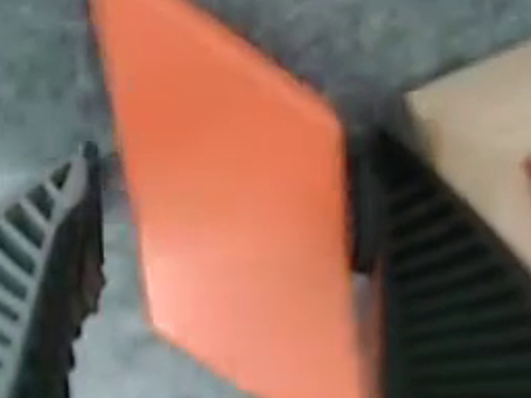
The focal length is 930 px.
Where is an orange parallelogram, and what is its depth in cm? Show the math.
Pixel: (233, 150)
Endpoints: (134, 215), (344, 175)
Apparent size = sqrt((344 - 134)^2 + (215 - 175)^2) = 214 px
Actual size ≈ 2.6 cm
Distance from the camera = focal length * actual size / apparent size = 930 * 2.6 / 214 = 11.3 cm
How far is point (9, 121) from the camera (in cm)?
11.7
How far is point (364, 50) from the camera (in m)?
0.113
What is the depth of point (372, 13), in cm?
11.1
